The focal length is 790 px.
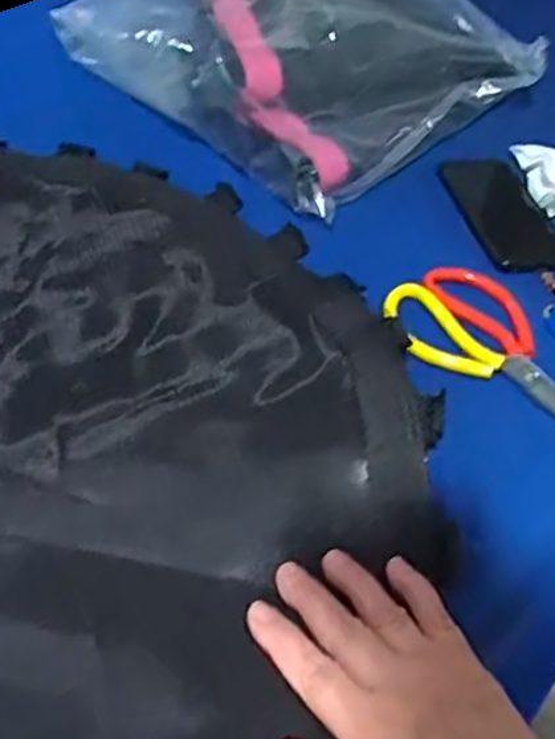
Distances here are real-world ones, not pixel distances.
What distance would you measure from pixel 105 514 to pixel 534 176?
1.719 ft

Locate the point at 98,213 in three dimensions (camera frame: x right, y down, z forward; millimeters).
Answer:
(-153, -133, 676)

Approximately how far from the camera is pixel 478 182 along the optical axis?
760 millimetres

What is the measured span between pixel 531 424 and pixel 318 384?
0.530ft

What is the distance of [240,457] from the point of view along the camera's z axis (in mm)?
507

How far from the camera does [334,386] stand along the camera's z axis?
20.69 inches

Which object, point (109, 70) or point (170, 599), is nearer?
point (170, 599)

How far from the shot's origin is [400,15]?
2.670 feet

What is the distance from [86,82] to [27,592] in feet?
1.777

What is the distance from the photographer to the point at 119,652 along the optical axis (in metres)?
0.433

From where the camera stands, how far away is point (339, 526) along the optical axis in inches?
18.59

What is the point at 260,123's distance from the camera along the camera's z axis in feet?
2.219

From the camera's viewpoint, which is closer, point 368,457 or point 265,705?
point 265,705

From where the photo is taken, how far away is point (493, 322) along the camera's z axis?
623mm

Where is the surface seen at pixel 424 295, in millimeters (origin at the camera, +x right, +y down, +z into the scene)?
(119, -59, 631)

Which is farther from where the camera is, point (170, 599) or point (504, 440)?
point (504, 440)

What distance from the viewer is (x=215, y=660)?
43.0 centimetres

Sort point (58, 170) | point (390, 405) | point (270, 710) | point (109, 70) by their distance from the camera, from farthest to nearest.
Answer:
point (109, 70), point (58, 170), point (390, 405), point (270, 710)

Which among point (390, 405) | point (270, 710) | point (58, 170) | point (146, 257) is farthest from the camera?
point (58, 170)

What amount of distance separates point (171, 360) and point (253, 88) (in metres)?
0.287

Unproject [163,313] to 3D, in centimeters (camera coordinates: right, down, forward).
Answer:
(-8.6, -4.3, 59.9)

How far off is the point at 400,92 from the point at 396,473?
453mm

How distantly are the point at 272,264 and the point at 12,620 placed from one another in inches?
13.00
